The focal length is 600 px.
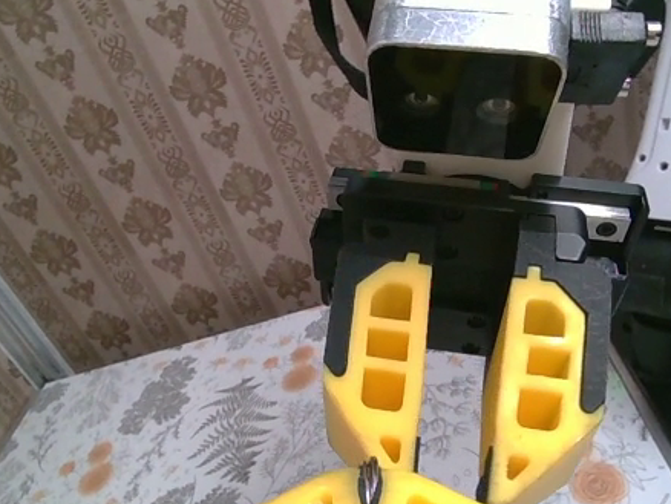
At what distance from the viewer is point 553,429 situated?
14.1cm

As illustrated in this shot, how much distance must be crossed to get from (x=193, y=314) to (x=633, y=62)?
784 millimetres

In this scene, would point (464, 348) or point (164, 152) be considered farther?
point (164, 152)

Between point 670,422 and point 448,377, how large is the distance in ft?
0.661

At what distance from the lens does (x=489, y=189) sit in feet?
0.593

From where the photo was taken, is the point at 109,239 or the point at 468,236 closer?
the point at 468,236

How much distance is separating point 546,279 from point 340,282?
5.5 centimetres

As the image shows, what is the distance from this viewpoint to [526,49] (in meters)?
0.118

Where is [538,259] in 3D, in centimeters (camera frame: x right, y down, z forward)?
(5.5, 0.2, 16.1)

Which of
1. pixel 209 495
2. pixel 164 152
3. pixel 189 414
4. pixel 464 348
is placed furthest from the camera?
pixel 164 152

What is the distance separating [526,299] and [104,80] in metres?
0.659

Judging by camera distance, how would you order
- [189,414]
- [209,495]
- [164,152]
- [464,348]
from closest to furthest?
1. [464,348]
2. [209,495]
3. [189,414]
4. [164,152]

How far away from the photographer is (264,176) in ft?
2.448

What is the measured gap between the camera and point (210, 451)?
0.602 m

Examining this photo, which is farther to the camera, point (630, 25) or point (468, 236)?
point (468, 236)

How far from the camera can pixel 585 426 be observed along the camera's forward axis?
138mm

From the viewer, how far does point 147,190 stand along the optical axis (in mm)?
762

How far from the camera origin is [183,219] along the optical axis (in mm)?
780

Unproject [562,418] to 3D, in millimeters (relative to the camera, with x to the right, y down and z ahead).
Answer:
(55, 40, 139)

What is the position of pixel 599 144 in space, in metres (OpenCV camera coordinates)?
(0.319, -0.129, 0.713)

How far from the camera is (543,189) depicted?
18.0 cm

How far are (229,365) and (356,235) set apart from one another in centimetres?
57.3

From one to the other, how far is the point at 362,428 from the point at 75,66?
2.209ft
